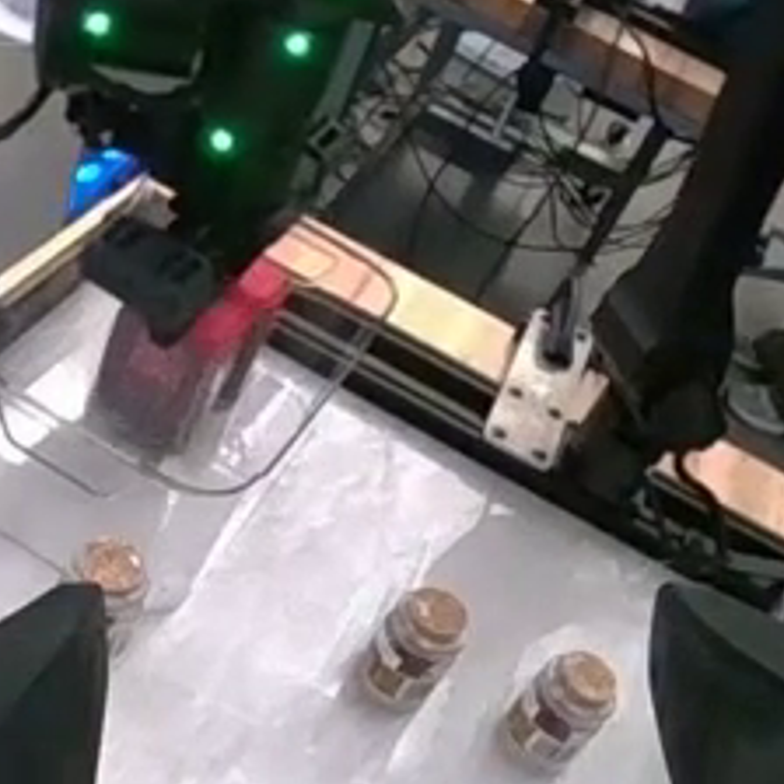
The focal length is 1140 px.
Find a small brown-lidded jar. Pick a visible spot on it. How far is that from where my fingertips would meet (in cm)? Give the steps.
Where the fingertips would meet: at (392, 642), depth: about 11.0 cm
Small brown-lidded jar: at (425, 624), depth: about 56.2 cm
Forward = object depth - fingertip depth = 56.2 - 11.0 = 45.2 cm
Right of the fingertips: about 5.8 cm
Down from the fingertips: about 7.0 cm
Total distance = sqrt(forward^2 + right^2 + down^2) = sqrt(45.2^2 + 5.8^2 + 7.0^2) = 46.1 cm
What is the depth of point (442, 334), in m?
0.851
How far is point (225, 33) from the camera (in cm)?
47.3
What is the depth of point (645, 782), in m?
0.608
